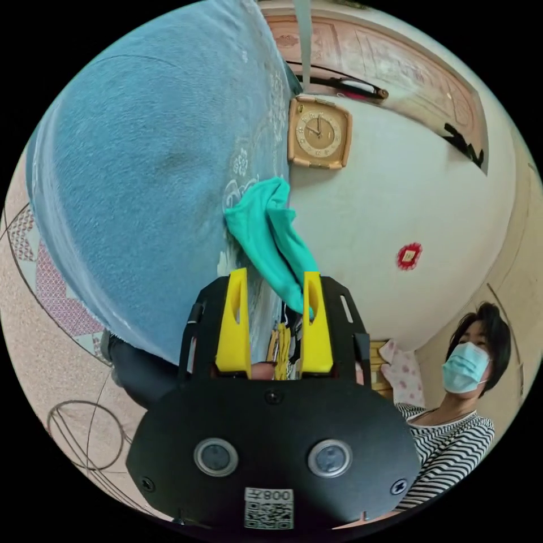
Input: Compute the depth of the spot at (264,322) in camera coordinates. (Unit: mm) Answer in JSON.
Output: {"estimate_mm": 654}
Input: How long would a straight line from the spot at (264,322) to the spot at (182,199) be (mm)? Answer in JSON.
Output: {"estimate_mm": 604}
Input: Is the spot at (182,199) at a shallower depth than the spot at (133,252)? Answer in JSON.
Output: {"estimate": false}
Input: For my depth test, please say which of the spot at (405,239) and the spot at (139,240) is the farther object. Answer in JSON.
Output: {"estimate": "spot at (405,239)"}
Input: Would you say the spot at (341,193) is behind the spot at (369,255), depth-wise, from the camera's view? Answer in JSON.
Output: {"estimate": false}
